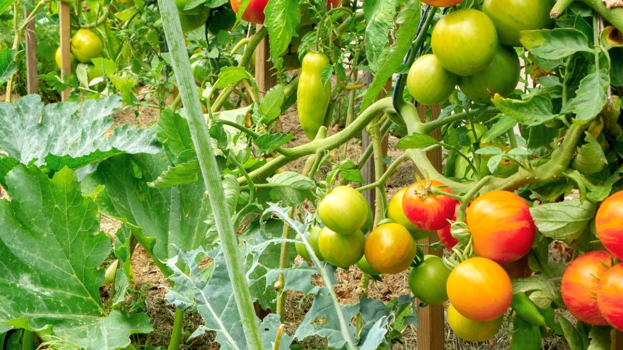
The orange tomato at (479,289) — how wide is it in reality? (in m) Round it. Number only. 0.06
How far off is the orange tomato at (479,289) from whoever took this picture? (in m) Round it. Number only. 0.74
Please report the distance between the lens and the green unripe tomato at (518,8). (in m) Round it. Number only. 0.75
